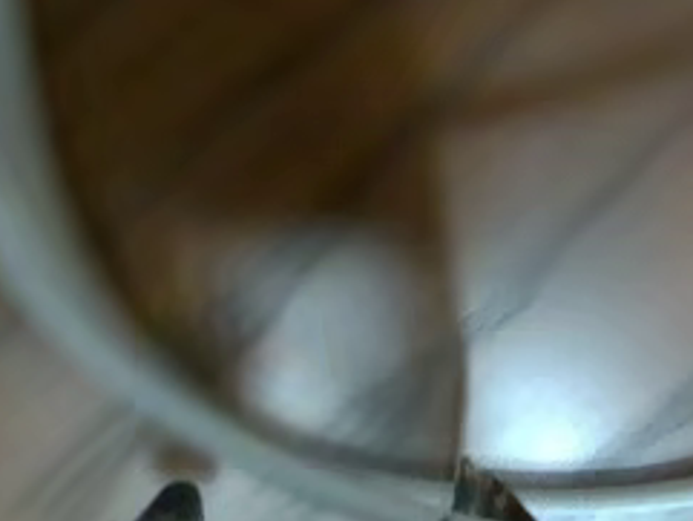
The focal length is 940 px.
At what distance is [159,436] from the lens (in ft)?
0.337

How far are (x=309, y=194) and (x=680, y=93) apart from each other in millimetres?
36

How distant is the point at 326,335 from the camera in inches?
3.85

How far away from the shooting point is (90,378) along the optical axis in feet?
0.325

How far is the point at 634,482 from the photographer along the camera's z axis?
4.25 inches

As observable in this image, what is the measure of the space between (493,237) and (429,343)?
0.014 metres

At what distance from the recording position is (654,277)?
9.6cm

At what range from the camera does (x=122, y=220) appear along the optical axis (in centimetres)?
9.1

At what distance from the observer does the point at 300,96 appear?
8.6 centimetres

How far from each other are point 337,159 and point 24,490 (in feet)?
0.177

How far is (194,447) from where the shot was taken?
10.4cm

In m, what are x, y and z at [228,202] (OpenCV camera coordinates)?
(-0.012, -0.006, 0.090)

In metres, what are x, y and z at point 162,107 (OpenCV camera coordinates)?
(-0.017, -0.014, 0.086)

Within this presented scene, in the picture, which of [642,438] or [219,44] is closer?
[219,44]

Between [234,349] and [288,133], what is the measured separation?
24 mm

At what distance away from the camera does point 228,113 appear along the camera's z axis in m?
0.086

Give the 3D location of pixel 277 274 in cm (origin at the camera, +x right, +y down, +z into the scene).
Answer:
(-0.7, 0.1, 9.4)

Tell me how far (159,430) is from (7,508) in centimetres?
2.2

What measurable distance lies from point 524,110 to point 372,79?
15mm
